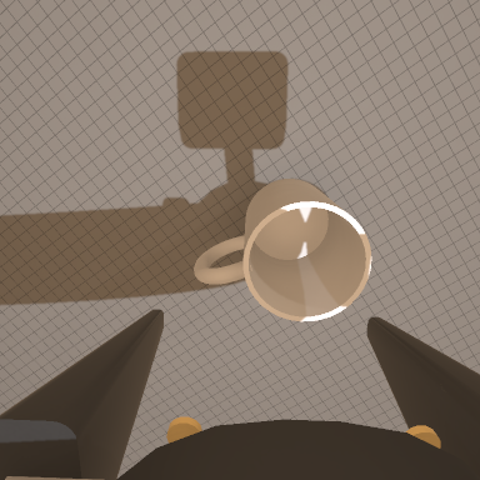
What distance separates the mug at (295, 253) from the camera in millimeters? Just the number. 294
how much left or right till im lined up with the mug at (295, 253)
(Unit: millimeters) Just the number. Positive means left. -35
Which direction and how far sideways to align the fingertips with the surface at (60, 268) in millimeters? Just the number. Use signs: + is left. 165
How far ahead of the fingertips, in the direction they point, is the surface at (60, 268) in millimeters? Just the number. 174
